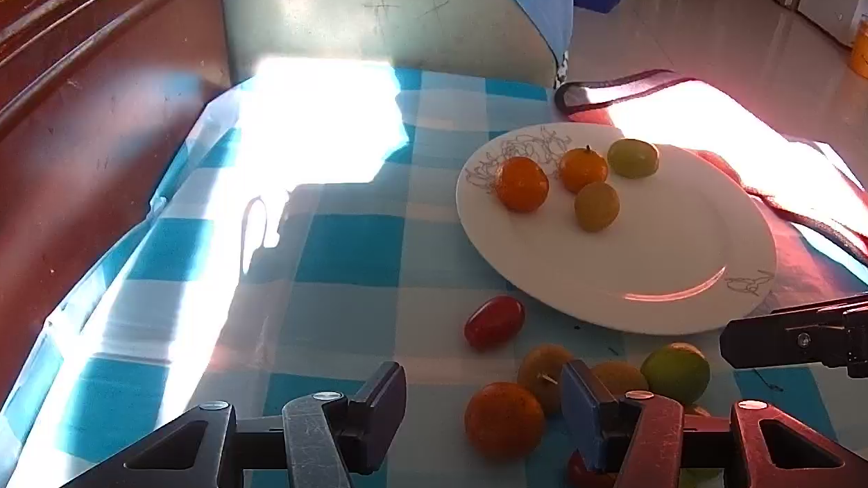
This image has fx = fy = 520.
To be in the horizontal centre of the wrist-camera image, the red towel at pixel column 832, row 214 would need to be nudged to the left.
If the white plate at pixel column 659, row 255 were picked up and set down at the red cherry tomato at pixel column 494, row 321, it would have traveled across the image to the left.
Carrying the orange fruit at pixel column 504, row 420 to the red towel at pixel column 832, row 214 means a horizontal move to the right in the frame.
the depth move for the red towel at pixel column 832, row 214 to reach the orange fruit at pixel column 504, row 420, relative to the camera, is closer
